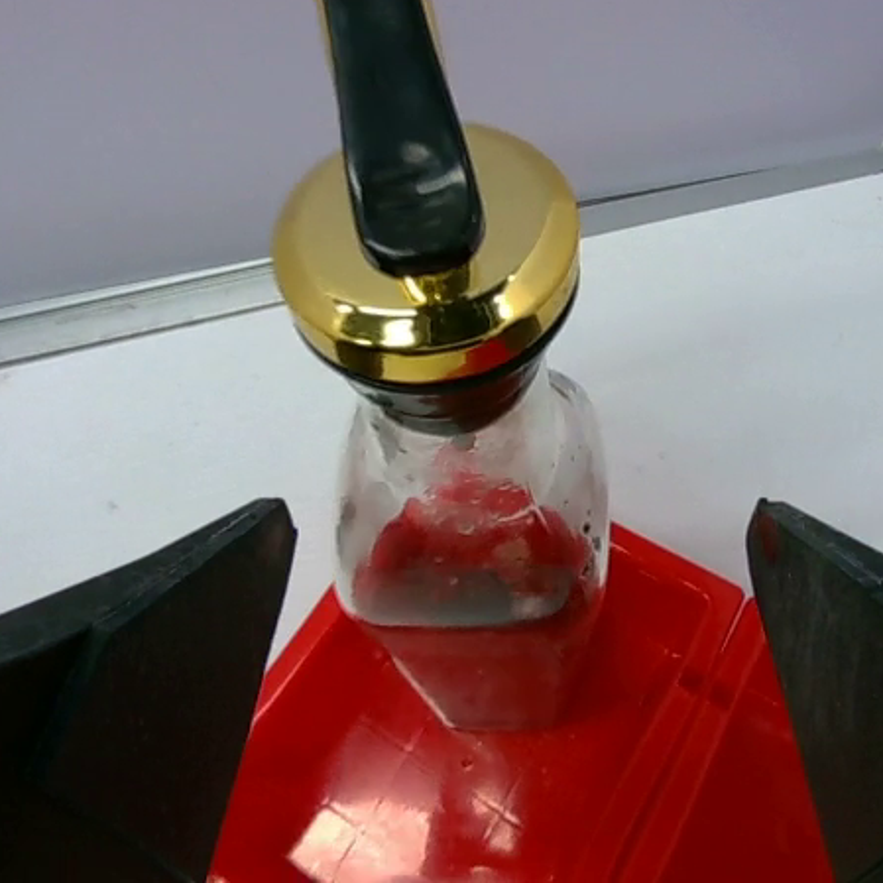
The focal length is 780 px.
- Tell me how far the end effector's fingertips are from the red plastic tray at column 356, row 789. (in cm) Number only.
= 18.4
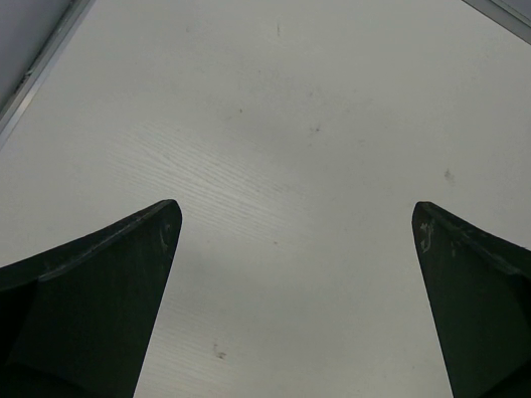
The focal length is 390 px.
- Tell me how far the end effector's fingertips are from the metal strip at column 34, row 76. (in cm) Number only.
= 40.0
